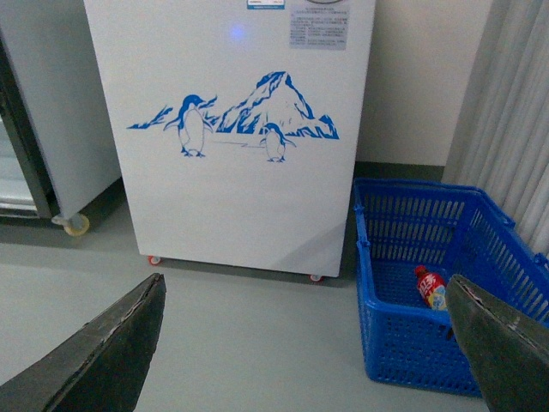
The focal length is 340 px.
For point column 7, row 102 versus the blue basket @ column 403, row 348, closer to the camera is the blue basket @ column 403, row 348.
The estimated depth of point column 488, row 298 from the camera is 8.7 centimetres.
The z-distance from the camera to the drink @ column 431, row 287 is 78.7 centimetres.
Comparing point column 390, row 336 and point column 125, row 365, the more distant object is point column 390, row 336.
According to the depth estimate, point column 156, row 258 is 95.7 centimetres from the camera.
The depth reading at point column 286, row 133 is 68.1 centimetres.
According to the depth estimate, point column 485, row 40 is 88.3 centimetres from the camera.
